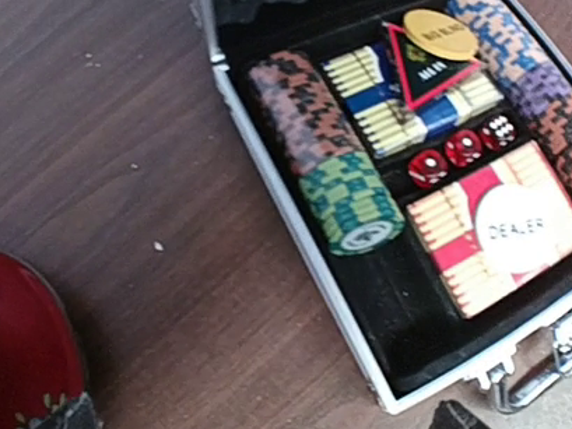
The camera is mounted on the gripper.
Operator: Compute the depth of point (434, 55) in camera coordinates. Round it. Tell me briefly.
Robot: The distance between the lens and point (434, 55) is 25 centimetres.
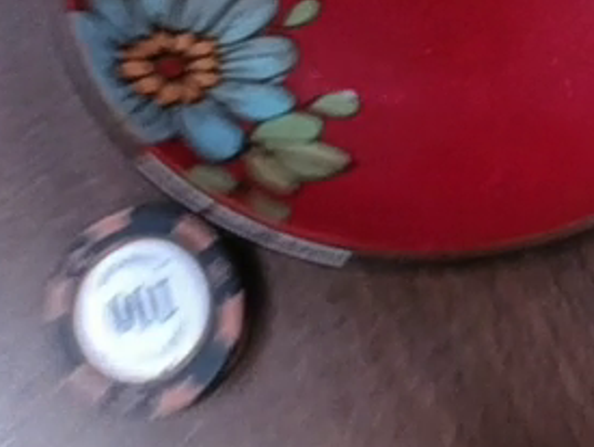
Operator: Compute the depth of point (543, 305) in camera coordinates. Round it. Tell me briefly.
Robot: The distance between the lens and point (543, 305) is 13 centimetres.
